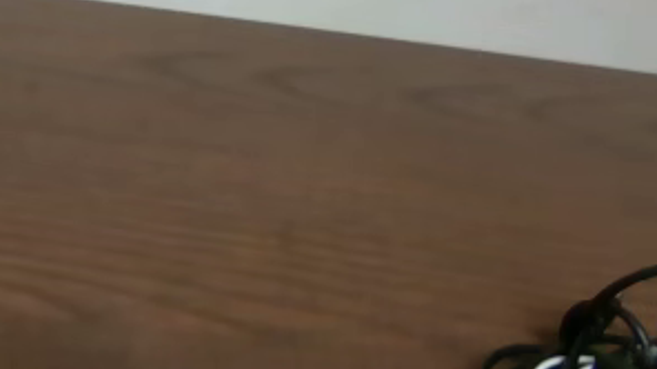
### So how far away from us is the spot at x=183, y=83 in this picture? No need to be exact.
50 cm.

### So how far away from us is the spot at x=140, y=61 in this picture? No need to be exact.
51 cm.

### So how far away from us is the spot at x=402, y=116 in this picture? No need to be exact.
51 cm.

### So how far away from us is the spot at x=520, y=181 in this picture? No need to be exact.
47 cm.

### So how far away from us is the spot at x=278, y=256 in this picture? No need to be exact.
37 cm.

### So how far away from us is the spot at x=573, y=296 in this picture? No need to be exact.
39 cm.

